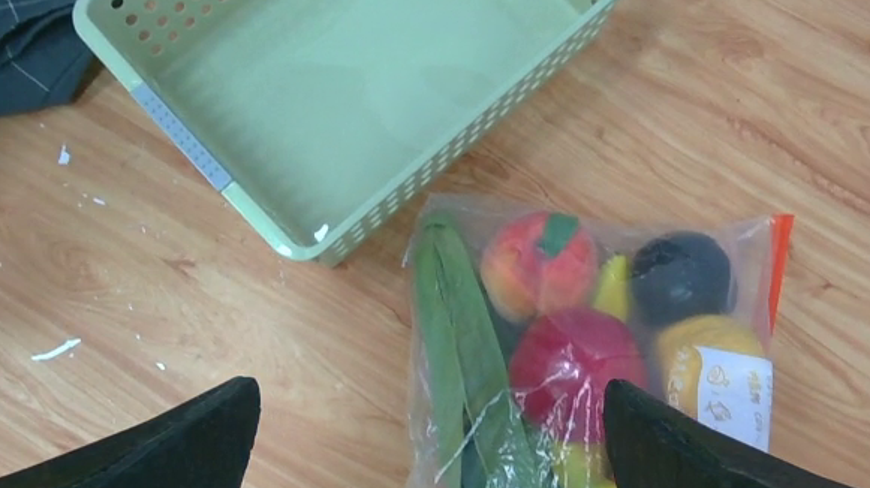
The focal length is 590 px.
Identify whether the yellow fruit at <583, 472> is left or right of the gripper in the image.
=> Right.
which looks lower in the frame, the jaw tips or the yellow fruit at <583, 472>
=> The yellow fruit at <583, 472>.
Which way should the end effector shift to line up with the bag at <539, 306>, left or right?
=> Right.
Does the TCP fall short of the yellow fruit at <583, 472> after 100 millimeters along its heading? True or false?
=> False.
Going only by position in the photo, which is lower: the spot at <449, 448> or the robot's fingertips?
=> The spot at <449, 448>.
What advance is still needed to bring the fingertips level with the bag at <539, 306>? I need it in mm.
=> Around 149 millimeters.
